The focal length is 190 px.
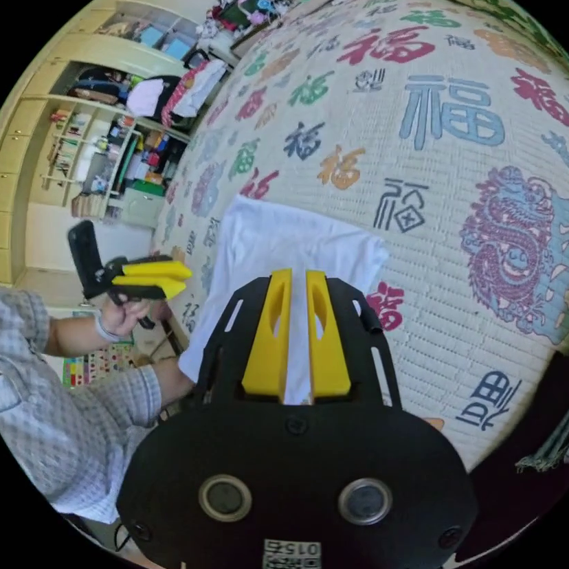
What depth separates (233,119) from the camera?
435mm

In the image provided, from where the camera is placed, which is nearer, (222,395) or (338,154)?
(222,395)

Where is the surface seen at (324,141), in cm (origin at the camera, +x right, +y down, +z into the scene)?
(5.4, -20.7, 23.0)

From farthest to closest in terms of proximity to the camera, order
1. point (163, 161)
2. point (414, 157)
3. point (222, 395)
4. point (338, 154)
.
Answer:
point (163, 161)
point (338, 154)
point (414, 157)
point (222, 395)

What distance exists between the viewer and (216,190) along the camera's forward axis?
0.428 meters

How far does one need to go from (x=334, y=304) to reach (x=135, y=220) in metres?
2.830

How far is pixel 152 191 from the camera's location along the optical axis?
2045mm

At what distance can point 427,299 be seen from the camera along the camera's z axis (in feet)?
0.483

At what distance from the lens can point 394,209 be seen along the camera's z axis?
170mm

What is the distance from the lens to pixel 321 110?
0.772ft

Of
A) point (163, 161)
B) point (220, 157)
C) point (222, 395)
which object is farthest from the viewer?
point (163, 161)

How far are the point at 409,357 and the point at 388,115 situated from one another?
0.948 feet

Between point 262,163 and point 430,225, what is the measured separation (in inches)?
11.86

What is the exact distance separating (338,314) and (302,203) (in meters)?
0.206

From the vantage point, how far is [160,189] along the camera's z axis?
2.114 m

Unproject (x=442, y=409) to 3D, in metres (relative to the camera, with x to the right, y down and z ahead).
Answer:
(0.150, 0.124, 0.124)

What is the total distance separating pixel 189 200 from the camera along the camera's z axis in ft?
1.812

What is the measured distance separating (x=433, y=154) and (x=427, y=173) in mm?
27

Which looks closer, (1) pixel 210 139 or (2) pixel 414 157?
(2) pixel 414 157

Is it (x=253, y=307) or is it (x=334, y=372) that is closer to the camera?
(x=334, y=372)

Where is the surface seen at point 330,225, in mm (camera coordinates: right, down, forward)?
(53, -69, 216)

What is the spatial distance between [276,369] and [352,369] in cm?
2.7

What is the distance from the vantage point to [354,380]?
0.060 m
